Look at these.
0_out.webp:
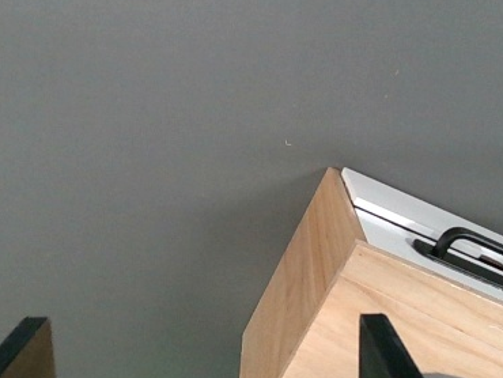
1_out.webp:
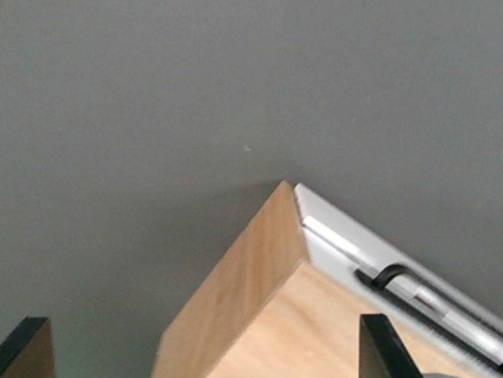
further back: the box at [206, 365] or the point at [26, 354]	the box at [206, 365]
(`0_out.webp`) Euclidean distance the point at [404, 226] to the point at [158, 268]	32 cm
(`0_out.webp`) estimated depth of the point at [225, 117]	61 cm
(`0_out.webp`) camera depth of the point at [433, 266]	46 cm
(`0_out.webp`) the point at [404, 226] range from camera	52 cm
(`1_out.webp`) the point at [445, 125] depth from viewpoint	60 cm
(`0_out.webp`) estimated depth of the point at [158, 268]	68 cm
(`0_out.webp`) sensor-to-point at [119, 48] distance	59 cm
